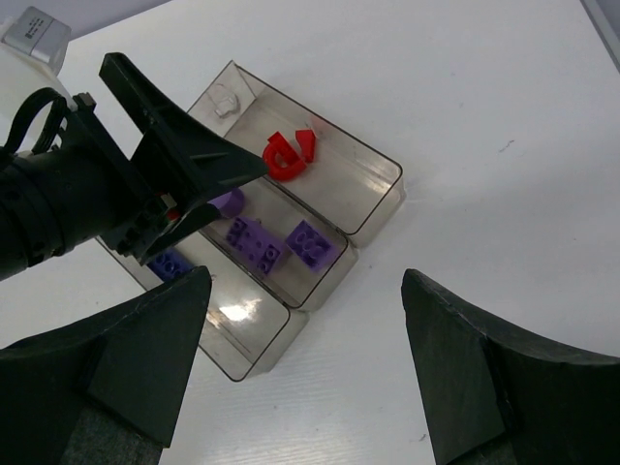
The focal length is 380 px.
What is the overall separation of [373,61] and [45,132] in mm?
344

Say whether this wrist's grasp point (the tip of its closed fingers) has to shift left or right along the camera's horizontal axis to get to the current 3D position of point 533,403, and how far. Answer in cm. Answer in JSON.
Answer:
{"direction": "right", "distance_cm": 3.8}

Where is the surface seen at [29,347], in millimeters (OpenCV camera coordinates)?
(-56, 23, 73)

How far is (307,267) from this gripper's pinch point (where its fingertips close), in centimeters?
24.2

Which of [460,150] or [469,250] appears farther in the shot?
[460,150]

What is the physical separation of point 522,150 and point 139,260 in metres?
0.36

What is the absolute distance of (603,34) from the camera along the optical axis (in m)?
0.39

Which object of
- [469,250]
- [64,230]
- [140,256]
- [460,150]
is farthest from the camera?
[460,150]

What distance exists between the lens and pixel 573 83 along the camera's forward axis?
377mm

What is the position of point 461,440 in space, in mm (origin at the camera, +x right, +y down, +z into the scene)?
(33, 48, 86)

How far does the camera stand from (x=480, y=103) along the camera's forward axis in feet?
1.29

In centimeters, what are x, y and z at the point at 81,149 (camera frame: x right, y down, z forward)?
(-13.7, -4.7, 21.9)

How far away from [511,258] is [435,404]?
0.930 feet

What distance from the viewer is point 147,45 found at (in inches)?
20.96

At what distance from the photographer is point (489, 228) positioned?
359 mm

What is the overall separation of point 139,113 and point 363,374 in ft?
0.93

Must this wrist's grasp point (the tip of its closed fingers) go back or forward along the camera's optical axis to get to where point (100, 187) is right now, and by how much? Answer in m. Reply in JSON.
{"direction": "forward", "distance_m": 0.065}

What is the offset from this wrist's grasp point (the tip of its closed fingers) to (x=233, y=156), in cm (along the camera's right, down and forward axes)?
(-5.3, -7.0, 11.5)

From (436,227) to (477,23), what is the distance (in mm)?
240

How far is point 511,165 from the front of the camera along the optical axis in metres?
0.37

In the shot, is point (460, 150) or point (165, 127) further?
point (460, 150)

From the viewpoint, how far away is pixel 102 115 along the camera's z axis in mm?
518

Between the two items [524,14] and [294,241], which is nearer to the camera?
[294,241]

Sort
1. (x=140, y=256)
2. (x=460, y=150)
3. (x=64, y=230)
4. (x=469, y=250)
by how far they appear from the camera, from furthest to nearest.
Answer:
(x=460, y=150) → (x=469, y=250) → (x=140, y=256) → (x=64, y=230)

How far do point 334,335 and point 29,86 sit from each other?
30.4cm

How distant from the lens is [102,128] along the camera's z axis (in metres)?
0.22

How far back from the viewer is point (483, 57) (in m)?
0.41
